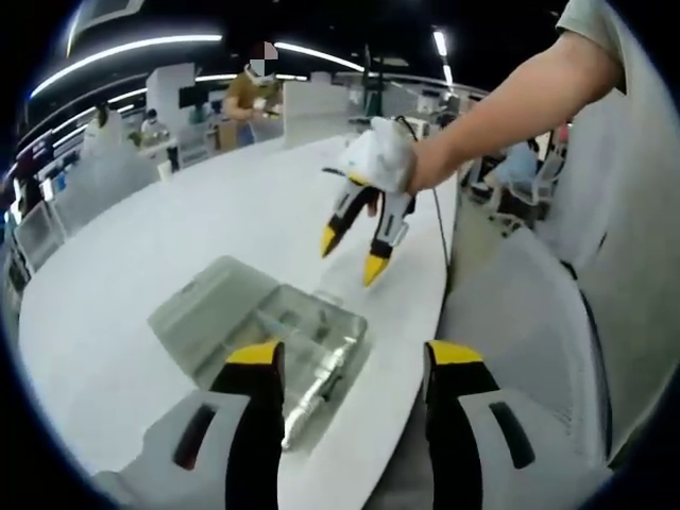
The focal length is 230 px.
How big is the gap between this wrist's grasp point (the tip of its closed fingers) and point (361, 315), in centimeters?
17.3

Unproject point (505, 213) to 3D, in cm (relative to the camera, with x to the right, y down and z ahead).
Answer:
(196.4, -43.3, 234.9)

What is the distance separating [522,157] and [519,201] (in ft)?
1.83

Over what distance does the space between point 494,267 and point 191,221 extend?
617 mm

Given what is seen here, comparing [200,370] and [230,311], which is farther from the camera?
[230,311]

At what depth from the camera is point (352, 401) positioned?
0.20m

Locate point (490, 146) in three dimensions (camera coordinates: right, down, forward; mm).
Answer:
(177, -128, 224)

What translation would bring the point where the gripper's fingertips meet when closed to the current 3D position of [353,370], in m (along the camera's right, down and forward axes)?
(0.006, 0.088, 0.103)

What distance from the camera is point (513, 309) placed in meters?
0.19

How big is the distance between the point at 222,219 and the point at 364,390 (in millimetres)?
462

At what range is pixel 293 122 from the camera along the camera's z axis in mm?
1040

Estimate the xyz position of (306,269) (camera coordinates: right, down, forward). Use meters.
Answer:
(-0.070, 0.035, 0.356)

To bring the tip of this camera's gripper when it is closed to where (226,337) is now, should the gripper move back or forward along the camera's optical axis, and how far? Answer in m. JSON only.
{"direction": "forward", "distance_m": 0.069}

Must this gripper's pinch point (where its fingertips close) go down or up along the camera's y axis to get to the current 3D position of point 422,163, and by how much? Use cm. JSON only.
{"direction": "up", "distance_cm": 15.4}

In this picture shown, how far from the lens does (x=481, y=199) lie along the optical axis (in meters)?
2.65

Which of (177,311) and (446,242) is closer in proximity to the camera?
(177,311)

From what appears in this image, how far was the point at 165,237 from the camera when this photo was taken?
39.6cm

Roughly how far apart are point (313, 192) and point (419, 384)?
20.68 inches

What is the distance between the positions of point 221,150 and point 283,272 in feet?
12.83

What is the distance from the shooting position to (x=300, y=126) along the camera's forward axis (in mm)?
1100

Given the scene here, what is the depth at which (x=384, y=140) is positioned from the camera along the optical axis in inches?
7.97

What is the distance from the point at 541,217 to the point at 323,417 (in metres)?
2.79

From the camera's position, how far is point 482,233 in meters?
2.07

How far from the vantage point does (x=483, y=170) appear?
2.58 meters

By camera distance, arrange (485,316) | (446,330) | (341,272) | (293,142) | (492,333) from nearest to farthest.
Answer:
(492,333), (485,316), (446,330), (341,272), (293,142)

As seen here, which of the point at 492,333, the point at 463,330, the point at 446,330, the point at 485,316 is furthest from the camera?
the point at 446,330

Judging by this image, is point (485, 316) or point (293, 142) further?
point (293, 142)
